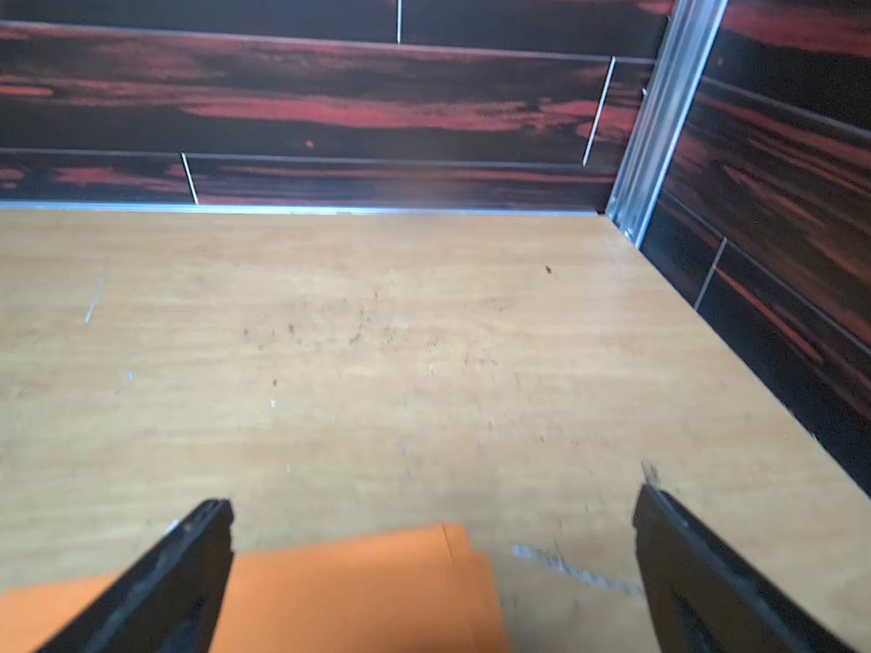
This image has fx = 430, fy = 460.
Find: distance between gripper tips and the orange sheet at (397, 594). Roughly is fine.

The fingertips are 4 inches from the orange sheet.

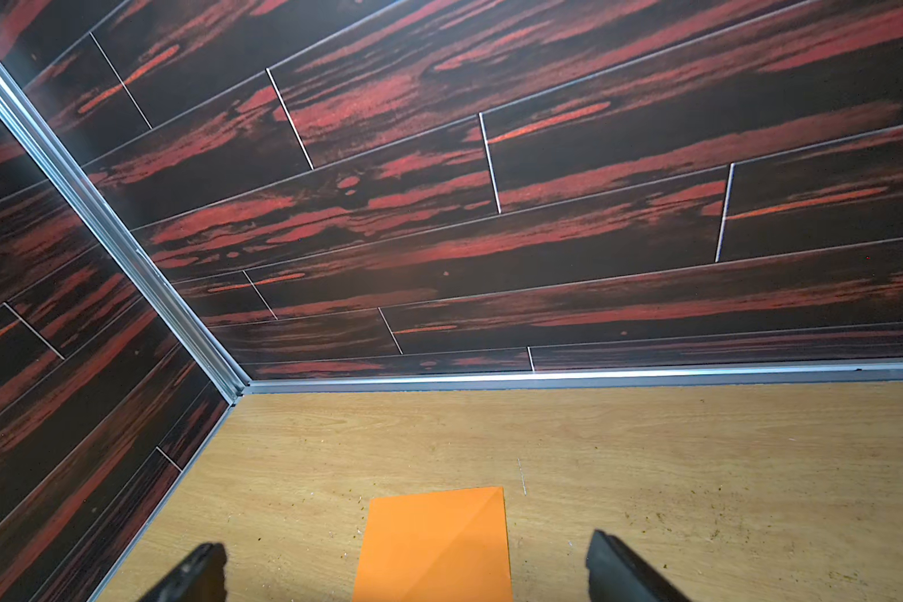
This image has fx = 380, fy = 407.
Find: distance between gripper tips and the orange paper at (434, 550). Roughly is fine.

The fingertips are 17 inches from the orange paper at (434, 550).

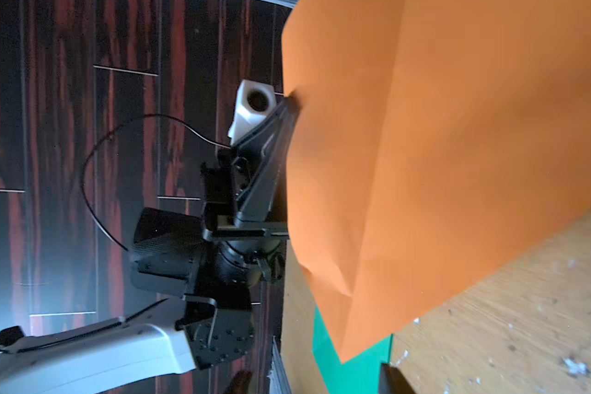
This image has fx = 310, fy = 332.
Find: distance between gripper tips and the green paper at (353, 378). Roughly is fine.

The fingertips are 9 inches from the green paper.

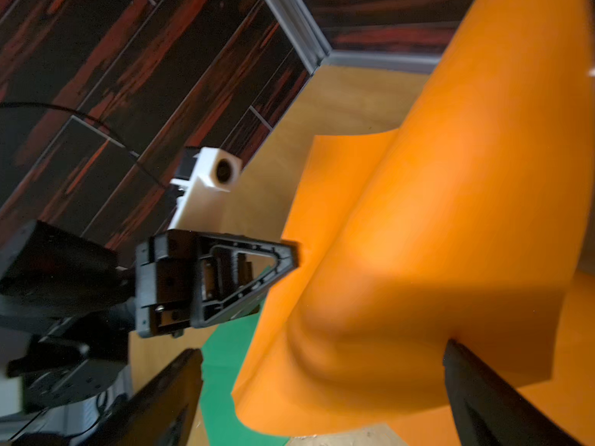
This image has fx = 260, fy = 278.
Find: distance between gripper tips and the green paper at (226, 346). Roughly is fine.

The fingertips are 14 inches from the green paper.

